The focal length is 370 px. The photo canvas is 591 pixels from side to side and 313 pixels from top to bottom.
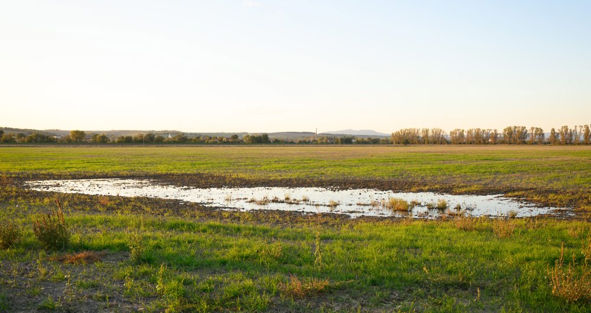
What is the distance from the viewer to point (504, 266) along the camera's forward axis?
7828 mm

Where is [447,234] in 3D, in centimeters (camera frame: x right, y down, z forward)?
(451, 232, 1108)

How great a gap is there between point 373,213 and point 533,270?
9.32m

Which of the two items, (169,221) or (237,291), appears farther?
(169,221)

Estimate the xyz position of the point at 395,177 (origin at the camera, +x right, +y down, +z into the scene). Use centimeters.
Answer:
(840, 175, 3141)

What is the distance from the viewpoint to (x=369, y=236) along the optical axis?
35.3 ft

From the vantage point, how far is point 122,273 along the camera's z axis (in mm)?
7395

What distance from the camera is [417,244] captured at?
9.70 meters

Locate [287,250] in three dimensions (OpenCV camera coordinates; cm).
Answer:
(-19, 229, 906)

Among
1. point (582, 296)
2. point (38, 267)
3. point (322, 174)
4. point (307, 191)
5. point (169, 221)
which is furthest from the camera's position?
point (322, 174)

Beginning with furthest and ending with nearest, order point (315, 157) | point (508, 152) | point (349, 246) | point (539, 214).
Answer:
point (508, 152)
point (315, 157)
point (539, 214)
point (349, 246)

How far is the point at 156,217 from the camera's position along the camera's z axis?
14.8 metres

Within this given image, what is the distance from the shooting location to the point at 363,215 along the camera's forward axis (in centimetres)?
1633

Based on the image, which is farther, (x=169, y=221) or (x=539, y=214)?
(x=539, y=214)

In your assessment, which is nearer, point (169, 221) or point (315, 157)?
point (169, 221)

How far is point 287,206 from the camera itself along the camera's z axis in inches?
742

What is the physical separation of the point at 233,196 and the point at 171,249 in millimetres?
13365

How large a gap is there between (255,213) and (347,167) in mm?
26052

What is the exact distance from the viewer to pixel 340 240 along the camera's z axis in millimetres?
10188

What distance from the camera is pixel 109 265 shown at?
312 inches

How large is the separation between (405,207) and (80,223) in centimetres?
1329

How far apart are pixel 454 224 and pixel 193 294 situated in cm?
974

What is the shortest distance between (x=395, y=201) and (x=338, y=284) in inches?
483
